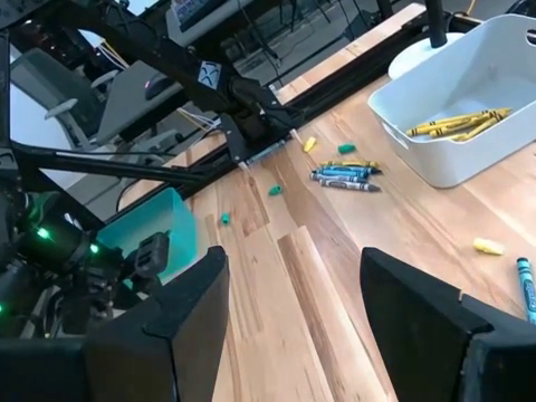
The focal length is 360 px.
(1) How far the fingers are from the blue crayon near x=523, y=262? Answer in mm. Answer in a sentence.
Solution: The gap from the gripper tips to the blue crayon near x=523, y=262 is around 295 millimetres.
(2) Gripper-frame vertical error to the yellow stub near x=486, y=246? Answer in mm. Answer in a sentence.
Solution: In the gripper frame, the vertical correction needed to align with the yellow stub near x=486, y=246 is 103 millimetres down.
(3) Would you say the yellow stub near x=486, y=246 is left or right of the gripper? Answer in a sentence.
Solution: The side of the gripper that the yellow stub near x=486, y=246 is on is the right.
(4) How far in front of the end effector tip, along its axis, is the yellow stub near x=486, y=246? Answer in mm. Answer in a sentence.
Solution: Depth-wise, along the approach, the yellow stub near x=486, y=246 lies in front of the fingers by 205 millimetres.
